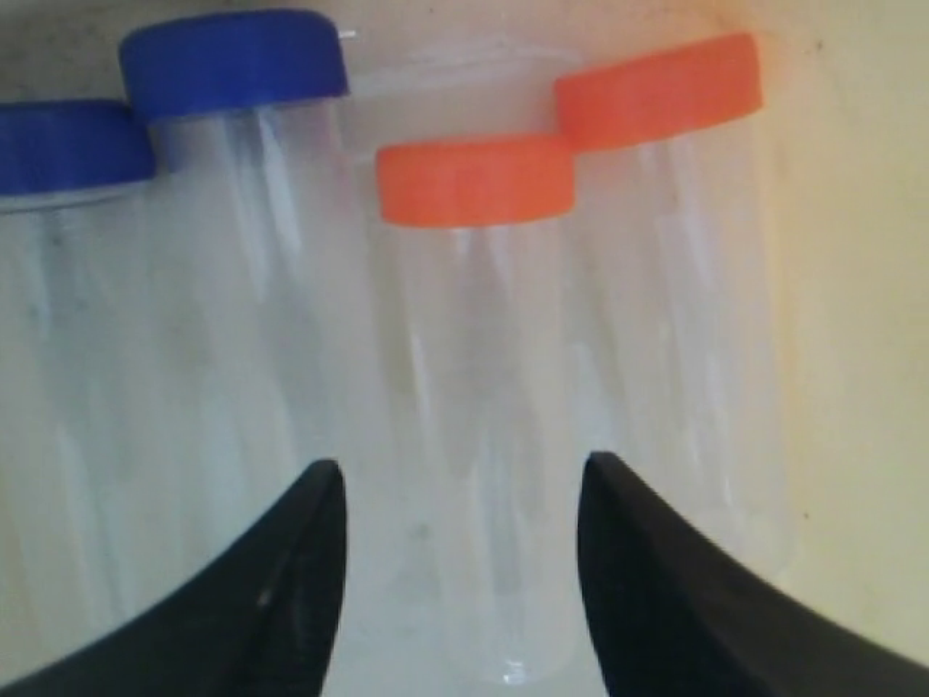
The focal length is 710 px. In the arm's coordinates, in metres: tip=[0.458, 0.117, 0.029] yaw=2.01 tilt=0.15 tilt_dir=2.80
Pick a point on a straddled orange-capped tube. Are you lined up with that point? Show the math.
Straddled orange-capped tube: at (476, 180)
Where the gripper would land: (441, 430)
Offset right in the image ≈ 0.005 m
Offset up in the image ≈ 0.052 m
Image right, in the arm's axes = (cos(yaw), sin(yaw)) = (cos(2.01), sin(2.01)) = (-0.425, 0.905)
Image up, in the arm's axes = (-sin(yaw), cos(yaw)) = (-0.905, -0.425)
Move = offset right · image right + offset up · image up = 0.005 · (-0.425, 0.905) + 0.052 · (-0.905, -0.425) = (-0.049, -0.018) m
Goal = tip + move = (0.458, 0.117) + (-0.049, -0.018) = (0.409, 0.099) m
Distance to move = √((-0.049)² + (-0.018)²) = 0.052 m
Lined up (within 0.02 m)? 0.052 ≥ 0.02, so no
